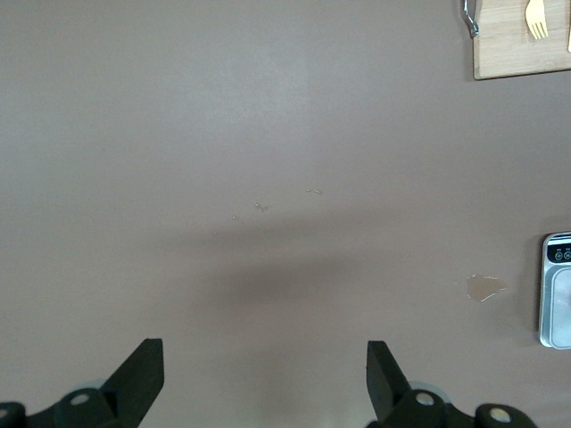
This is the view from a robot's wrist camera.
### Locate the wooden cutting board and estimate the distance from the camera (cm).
[517, 53], 50.1 cm

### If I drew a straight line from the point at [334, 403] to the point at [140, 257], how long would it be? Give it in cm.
42.3

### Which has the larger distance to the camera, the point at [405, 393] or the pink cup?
Not in view

